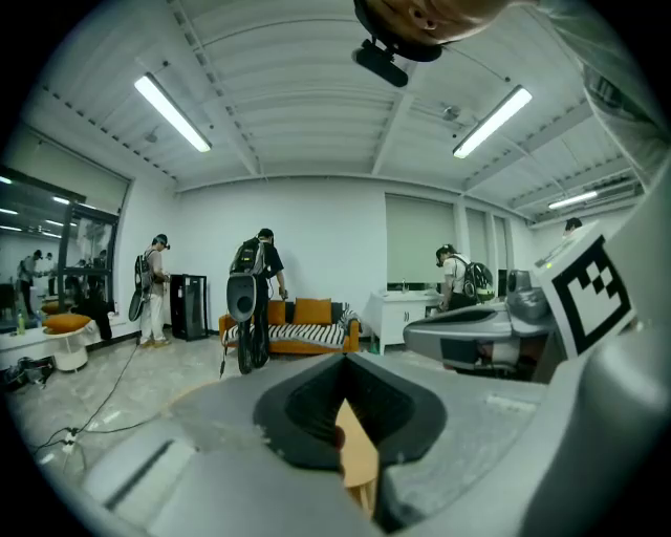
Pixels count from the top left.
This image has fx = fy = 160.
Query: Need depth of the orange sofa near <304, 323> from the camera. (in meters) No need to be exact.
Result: 2.1 meters
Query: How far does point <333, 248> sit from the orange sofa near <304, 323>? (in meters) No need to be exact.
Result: 1.2 meters
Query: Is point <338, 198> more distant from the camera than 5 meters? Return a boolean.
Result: False
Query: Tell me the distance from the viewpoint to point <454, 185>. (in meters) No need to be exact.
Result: 2.4 meters
